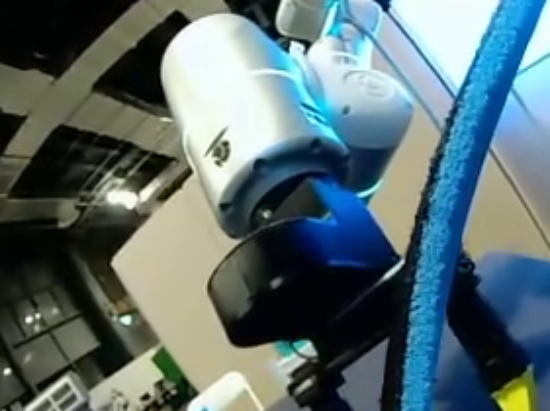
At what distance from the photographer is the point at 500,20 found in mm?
64

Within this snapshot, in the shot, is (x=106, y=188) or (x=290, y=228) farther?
(x=106, y=188)

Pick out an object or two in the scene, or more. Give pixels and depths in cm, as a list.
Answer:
- insole [445, 210]: 6.7 cm

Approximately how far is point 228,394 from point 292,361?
598mm

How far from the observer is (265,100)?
10.28 inches

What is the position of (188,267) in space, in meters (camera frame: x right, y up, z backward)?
(-0.566, -0.368, -2.631)

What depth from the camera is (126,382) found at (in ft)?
21.00

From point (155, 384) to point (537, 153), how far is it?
6471mm

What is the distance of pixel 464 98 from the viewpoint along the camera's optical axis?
6.7 centimetres

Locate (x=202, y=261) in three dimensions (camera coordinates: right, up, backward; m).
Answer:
(-0.467, -0.331, -2.604)

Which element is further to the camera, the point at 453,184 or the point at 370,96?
the point at 370,96

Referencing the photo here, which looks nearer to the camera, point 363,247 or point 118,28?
point 363,247

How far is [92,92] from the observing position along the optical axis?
5591 millimetres

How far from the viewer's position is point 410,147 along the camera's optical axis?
6.696 ft

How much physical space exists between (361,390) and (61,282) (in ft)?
26.31

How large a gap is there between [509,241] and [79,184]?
688.2cm

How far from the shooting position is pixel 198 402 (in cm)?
204.3

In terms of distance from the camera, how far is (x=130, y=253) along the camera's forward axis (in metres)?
2.75
